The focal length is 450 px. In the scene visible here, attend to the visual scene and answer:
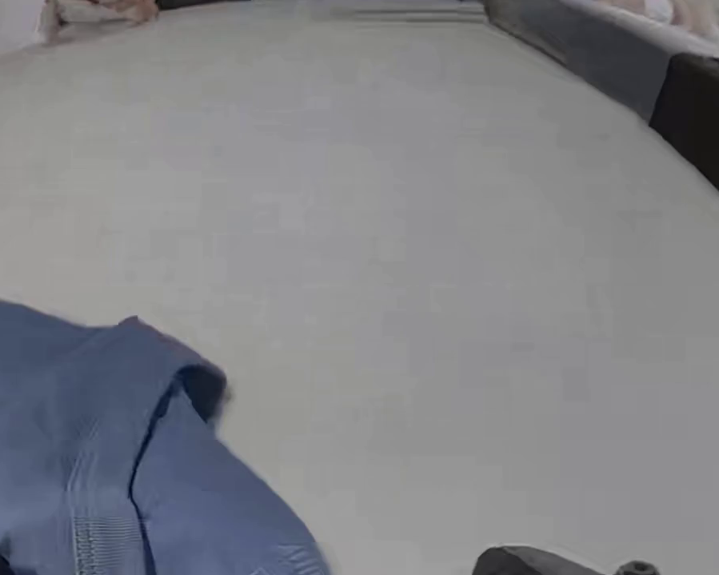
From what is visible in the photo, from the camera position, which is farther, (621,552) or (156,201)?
(156,201)

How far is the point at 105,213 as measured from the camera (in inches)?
10.40

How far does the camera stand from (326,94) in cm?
41.6

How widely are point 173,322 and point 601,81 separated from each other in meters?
1.929

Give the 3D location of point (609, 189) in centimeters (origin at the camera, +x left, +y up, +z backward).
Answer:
(-20.2, 8.0, -33.1)

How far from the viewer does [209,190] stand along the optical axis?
11.20 inches

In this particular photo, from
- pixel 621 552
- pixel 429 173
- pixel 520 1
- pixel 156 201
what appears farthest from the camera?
pixel 520 1

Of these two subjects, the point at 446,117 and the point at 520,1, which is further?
the point at 520,1

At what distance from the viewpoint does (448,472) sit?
0.160 m

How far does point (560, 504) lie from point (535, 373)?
61 millimetres

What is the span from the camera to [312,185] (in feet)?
0.959

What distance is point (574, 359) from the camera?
205 millimetres

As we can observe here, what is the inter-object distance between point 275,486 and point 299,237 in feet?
0.467

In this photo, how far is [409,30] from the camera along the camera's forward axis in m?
0.650

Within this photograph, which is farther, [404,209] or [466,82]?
[466,82]

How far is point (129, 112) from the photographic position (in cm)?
39.6

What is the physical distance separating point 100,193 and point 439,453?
275 mm

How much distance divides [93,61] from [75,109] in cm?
23.8

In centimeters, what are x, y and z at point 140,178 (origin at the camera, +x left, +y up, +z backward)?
(15.3, 8.2, -29.6)

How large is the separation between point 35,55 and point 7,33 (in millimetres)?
1843

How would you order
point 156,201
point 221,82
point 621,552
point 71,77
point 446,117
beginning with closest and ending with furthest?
point 621,552
point 156,201
point 446,117
point 221,82
point 71,77

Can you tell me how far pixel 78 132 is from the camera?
0.366 m

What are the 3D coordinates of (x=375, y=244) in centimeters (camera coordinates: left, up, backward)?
(-0.9, 2.4, -25.2)
